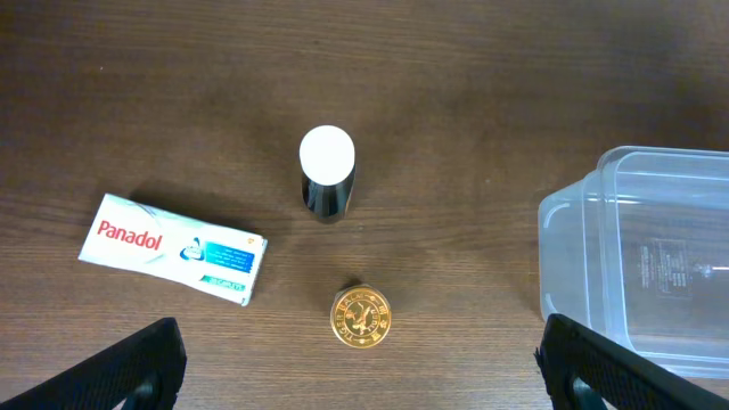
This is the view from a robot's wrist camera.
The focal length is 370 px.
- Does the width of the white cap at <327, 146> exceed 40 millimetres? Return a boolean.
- false
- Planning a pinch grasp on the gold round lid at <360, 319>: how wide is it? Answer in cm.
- Around 4.0 centimetres across.
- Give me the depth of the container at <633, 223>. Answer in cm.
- That's 32.3 centimetres.
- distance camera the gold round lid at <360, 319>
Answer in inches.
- Close to 9.5 inches.
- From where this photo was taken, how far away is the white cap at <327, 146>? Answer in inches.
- Its depth is about 7.9 inches.
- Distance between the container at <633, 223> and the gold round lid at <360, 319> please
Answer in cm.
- The distance is about 26.0 centimetres.
